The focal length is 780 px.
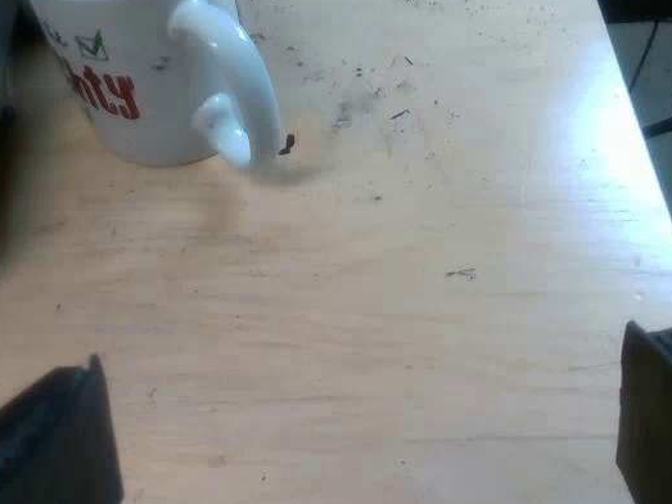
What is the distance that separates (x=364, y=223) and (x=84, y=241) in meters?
0.120

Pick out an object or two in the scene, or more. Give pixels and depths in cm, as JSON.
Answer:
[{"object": "white mug", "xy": [136, 39], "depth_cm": 29.2}]

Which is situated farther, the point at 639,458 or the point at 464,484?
the point at 464,484

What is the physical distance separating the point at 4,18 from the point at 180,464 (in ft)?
0.771

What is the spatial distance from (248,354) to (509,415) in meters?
0.100

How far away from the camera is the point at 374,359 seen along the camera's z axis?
0.972 feet

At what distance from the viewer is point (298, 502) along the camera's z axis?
26.8cm

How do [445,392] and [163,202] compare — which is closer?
[445,392]

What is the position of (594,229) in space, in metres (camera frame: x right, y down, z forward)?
(0.106, -0.009, 0.322)

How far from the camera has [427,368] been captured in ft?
0.959

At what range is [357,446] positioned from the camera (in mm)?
278

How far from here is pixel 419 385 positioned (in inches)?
11.37

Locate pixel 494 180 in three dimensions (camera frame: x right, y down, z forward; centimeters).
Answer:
(6.9, -3.1, 34.0)

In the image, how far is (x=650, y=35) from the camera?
150.7cm

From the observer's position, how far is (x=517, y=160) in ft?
1.136

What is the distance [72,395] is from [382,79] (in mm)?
308

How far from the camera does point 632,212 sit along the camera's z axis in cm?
32.6

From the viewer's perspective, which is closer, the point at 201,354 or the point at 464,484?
the point at 464,484
